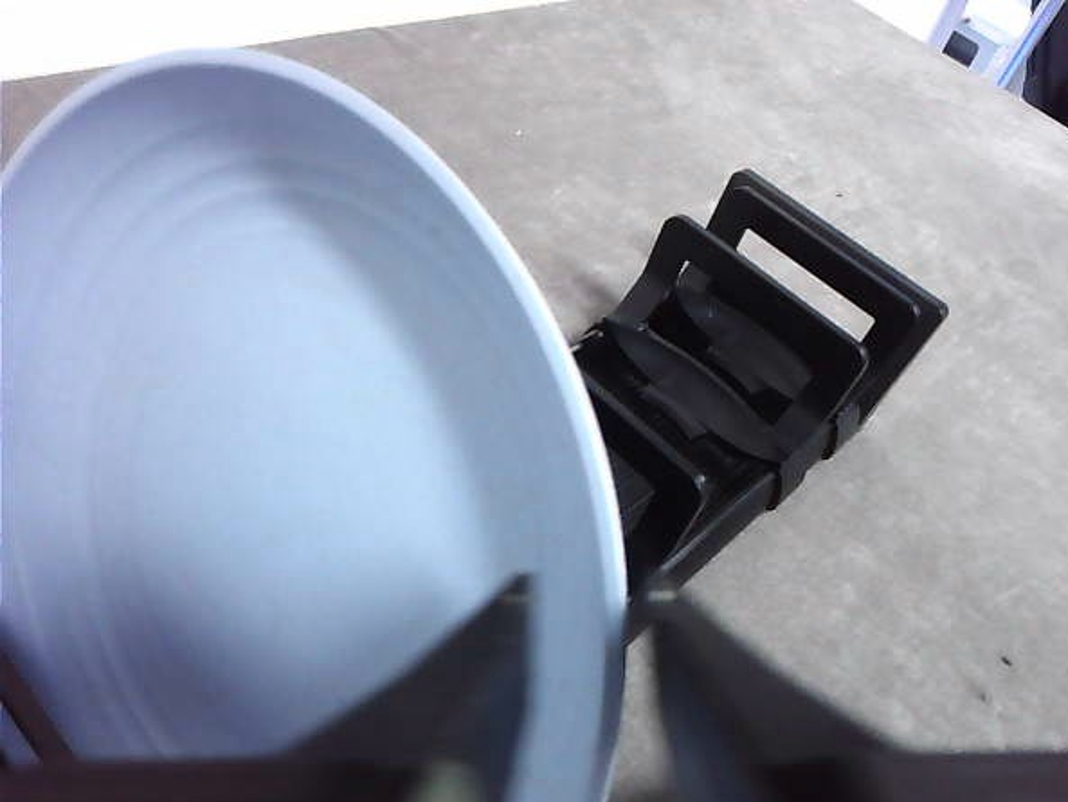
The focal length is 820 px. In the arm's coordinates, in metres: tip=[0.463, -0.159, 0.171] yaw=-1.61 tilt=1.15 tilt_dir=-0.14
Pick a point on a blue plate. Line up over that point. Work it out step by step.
Blue plate: pixel (271, 435)
Spot straight below the gripper: (589, 599)
Error right in the picture ≈ -0.067 m
Error up in the picture ≈ 0.059 m
Picture right, in the arm's axes = (cos(yaw), sin(yaw)) = (cos(-1.61), sin(-1.61)) = (-0.039, -0.999)
Picture up, in the arm's axes = (-sin(yaw), cos(yaw)) = (0.999, -0.039)
Move = error right * picture right + error up * picture up = -0.067 * (-0.039, -0.999) + 0.059 * (0.999, -0.039) = (0.062, 0.065) m
Goal = tip + move = (0.463, -0.159) + (0.062, 0.065) = (0.525, -0.094) m
Distance to move = sqrt(0.062^2 + 0.065^2) = 0.090 m
Lined up already (within 0.02 m)? 0.090 >= 0.02, so no
